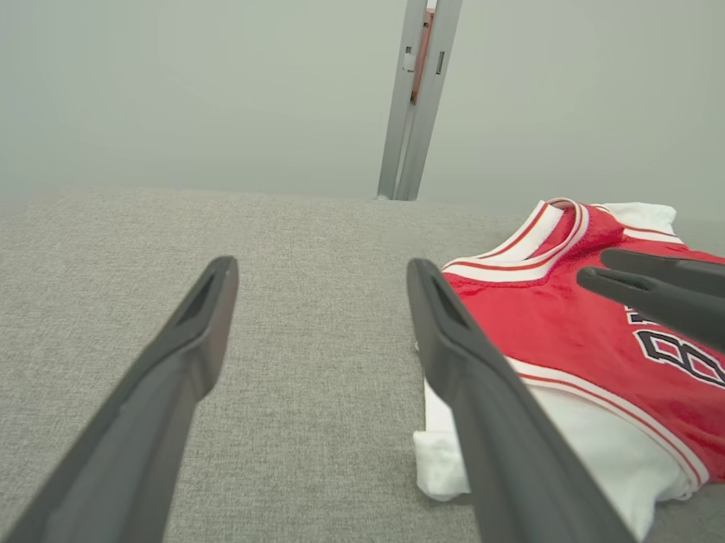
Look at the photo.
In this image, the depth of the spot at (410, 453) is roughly 8.7 inches.
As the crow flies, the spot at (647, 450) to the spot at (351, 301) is 7.2 inches.
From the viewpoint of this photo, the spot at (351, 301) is 12.0 inches away.
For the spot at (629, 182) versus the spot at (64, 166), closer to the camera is the spot at (64, 166).
